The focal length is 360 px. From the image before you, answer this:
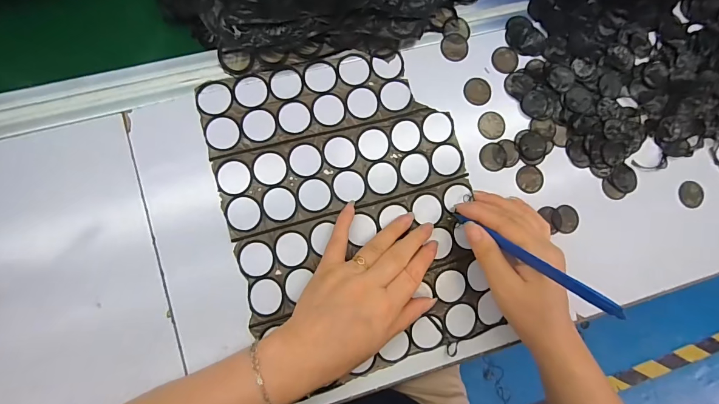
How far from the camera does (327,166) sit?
0.339 meters

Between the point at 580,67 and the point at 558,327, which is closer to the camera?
the point at 558,327

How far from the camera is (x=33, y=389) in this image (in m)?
0.393

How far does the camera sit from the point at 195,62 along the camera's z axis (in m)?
0.334

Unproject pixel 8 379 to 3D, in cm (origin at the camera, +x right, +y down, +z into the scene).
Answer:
(-36.1, 18.3, 37.4)

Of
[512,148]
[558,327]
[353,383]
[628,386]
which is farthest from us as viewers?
[628,386]

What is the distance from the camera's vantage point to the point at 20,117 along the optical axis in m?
0.316

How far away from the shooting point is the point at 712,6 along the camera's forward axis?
1.287 feet

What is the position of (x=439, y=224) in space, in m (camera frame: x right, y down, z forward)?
(0.076, 0.021, 0.346)

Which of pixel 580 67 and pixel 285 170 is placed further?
pixel 580 67

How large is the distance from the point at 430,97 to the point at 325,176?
13.0 cm

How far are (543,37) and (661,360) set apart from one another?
4.153 ft

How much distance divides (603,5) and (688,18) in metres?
0.099

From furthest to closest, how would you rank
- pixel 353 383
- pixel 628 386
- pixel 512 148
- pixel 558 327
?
pixel 628 386 > pixel 512 148 > pixel 353 383 > pixel 558 327

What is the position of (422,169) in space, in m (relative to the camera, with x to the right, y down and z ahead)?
(0.061, -0.031, 0.347)

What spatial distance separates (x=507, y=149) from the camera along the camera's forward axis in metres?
0.357

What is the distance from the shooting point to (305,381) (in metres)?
0.271

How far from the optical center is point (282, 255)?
0.327 meters

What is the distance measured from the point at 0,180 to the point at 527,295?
460mm

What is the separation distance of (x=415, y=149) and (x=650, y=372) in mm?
1273

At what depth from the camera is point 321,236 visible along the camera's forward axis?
33.3 centimetres

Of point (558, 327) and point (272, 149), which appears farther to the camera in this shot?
point (272, 149)

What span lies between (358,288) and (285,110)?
177 millimetres
